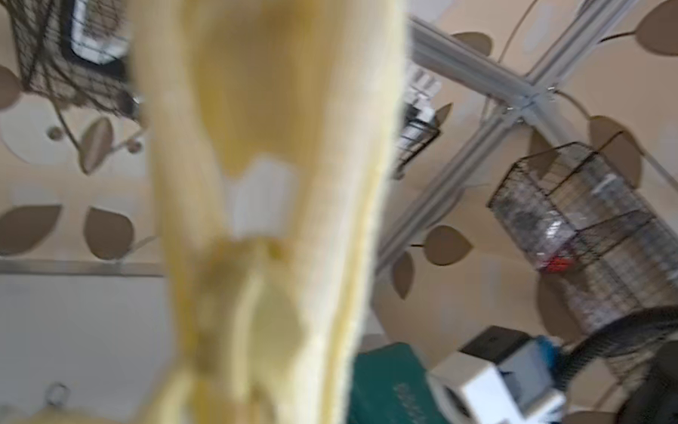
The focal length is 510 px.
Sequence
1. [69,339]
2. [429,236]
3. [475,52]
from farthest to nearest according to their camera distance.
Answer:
[429,236], [475,52], [69,339]

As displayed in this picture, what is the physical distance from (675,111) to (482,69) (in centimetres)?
24.3

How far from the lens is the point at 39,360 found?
51.2cm

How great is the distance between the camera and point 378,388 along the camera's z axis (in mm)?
734

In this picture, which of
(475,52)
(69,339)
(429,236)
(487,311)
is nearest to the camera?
(69,339)

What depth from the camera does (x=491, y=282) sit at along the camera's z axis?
2.872 feet

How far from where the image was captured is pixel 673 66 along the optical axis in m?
0.75

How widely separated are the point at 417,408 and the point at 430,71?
0.45 meters

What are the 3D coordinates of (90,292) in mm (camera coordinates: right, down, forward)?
(-321, 96, 611)

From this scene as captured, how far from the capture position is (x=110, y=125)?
0.55 meters

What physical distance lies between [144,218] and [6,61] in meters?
0.26

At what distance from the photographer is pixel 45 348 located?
1.724 feet

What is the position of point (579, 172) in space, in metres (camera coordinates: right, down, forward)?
(0.324, -0.042, 0.767)

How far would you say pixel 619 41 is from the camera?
2.625ft

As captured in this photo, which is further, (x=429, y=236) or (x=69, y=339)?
(x=429, y=236)

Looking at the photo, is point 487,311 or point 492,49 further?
point 487,311

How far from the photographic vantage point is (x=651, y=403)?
282 mm

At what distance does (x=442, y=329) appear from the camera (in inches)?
36.40

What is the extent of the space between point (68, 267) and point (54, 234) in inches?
1.88

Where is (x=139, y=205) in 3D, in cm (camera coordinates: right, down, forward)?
(-26.2, -0.6, 64.0)

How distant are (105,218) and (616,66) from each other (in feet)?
2.36

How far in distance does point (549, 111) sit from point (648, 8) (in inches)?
6.10

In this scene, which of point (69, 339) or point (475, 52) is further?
point (475, 52)
